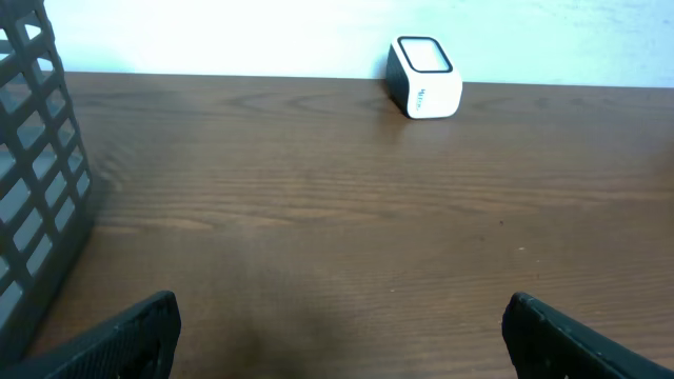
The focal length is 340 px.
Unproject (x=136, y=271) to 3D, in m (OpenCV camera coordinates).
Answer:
(-0.161, 0.064, 0.269)

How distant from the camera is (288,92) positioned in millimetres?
542

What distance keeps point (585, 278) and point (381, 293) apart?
194mm

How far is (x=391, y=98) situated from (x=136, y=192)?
15.59 inches

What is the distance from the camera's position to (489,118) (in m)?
0.545

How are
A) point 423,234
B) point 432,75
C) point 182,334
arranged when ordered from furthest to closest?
point 432,75 → point 423,234 → point 182,334

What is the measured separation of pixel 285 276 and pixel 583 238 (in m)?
0.307

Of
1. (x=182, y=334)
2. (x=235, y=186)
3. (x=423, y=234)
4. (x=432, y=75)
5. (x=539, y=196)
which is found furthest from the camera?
(x=432, y=75)

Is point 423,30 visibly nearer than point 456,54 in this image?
Yes

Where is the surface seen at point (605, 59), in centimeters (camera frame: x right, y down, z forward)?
(53.3, -26.3, 67.9)

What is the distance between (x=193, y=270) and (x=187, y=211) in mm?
71

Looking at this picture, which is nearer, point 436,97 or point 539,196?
point 539,196

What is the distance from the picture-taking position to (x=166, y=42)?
52.9 centimetres

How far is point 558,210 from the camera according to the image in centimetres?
38.3

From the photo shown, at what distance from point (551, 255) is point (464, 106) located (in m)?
0.313

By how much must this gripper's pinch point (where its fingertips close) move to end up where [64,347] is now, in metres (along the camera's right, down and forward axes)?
(-0.052, -0.003, -0.030)

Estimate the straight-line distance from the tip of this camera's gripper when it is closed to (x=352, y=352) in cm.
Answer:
16.4

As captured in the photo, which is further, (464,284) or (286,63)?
(286,63)

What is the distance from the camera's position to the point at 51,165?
0.216 metres

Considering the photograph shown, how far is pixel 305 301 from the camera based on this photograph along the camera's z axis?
0.868 feet

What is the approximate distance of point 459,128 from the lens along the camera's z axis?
50.7 centimetres

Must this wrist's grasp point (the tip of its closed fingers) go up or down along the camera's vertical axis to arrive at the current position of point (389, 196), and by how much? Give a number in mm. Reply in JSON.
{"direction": "up", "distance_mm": 27}

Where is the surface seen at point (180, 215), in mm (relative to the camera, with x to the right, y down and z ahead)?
(-149, 23, 320)

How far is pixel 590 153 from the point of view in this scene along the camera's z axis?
0.491 m

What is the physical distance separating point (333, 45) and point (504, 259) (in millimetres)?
433

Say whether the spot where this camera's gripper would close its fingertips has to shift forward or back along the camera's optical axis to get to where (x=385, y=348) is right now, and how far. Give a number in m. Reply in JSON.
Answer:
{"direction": "forward", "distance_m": 0.147}

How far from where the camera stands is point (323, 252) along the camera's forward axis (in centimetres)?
30.4
